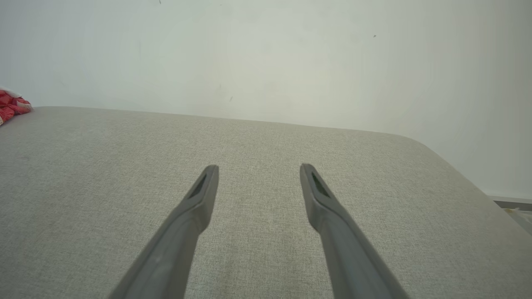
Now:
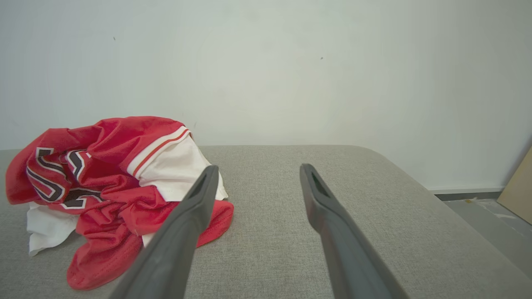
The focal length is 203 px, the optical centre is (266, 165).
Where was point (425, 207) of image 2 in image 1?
[482, 207]
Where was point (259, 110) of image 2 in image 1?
[299, 88]
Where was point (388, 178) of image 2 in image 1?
[440, 172]
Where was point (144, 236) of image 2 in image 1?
hidden
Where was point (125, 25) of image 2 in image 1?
out of view
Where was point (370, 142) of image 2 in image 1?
[413, 134]
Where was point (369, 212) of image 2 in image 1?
[422, 204]
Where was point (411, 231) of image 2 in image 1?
[467, 229]
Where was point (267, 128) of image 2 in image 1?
[304, 108]
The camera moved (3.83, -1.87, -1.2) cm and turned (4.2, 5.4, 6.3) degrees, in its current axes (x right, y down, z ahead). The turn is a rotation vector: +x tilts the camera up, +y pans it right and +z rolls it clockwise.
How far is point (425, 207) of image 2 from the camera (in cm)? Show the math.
Match in image 1: (482, 207)
Lens distortion: too large to triangulate
Estimated depth ≈ 32.1 cm
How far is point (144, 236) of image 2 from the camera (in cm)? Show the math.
Match in image 1: hidden, so can't triangulate
Estimated depth ≈ 21.3 cm
